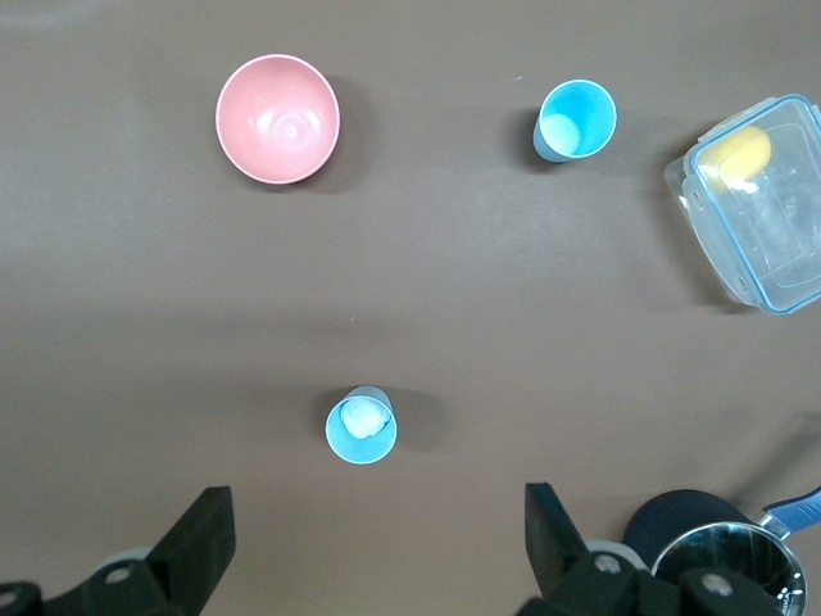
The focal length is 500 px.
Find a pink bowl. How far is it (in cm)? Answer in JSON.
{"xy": [277, 108], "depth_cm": 56.2}
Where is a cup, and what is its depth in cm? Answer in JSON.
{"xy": [577, 114], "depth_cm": 55.2}
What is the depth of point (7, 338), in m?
0.620
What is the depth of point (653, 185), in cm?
57.2
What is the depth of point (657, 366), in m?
0.595
